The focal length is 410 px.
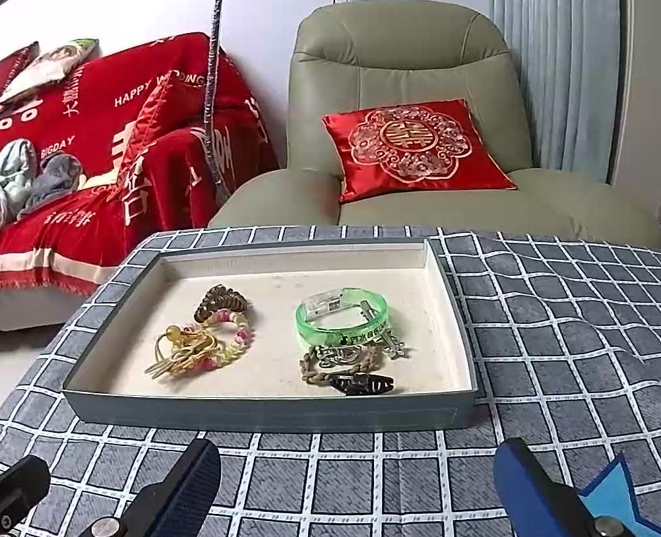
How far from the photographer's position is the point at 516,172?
41.01 inches

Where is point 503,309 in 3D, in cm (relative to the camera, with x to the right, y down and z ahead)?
(15.7, 3.3, 34.6)

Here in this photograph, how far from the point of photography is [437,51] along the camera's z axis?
1.163 m

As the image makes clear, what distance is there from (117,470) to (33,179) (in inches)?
62.54

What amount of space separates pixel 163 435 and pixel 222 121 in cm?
121.1

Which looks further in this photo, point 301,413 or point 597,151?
point 597,151

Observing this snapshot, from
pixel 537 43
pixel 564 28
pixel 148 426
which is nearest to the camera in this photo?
pixel 148 426

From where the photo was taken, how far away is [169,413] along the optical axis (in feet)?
0.784

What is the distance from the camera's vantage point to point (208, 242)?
518mm

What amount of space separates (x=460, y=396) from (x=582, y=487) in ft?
0.324

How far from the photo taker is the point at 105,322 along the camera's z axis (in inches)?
12.40

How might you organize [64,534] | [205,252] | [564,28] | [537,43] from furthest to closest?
[537,43] → [564,28] → [205,252] → [64,534]

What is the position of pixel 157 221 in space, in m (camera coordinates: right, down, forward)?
(-0.424, -0.126, 0.935)

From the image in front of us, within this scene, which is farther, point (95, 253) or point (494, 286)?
point (95, 253)

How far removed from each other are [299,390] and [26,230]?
121.5 centimetres

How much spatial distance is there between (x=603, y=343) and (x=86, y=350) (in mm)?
429

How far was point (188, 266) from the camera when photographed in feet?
1.404

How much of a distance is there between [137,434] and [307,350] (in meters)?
0.144

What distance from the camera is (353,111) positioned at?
3.835ft

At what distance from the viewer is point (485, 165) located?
36.80 inches

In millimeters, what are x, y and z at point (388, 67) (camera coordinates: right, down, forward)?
(172, -655, 1188)

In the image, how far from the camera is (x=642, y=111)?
906mm

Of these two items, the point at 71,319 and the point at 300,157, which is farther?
the point at 300,157
